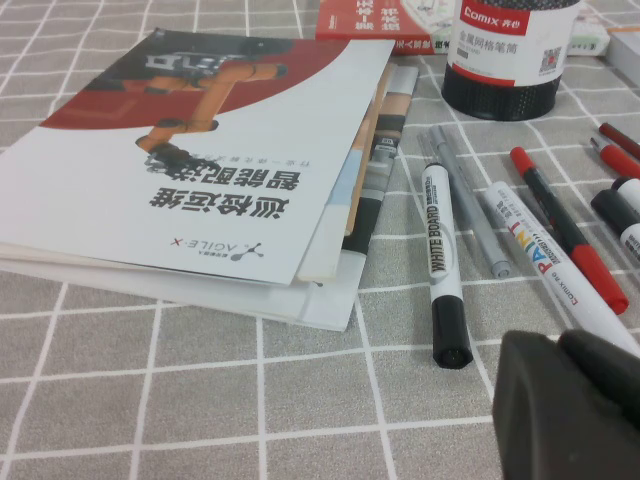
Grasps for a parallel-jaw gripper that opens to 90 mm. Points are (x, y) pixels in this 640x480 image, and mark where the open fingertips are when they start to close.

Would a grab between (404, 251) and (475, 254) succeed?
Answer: Yes

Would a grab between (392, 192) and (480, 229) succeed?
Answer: Yes

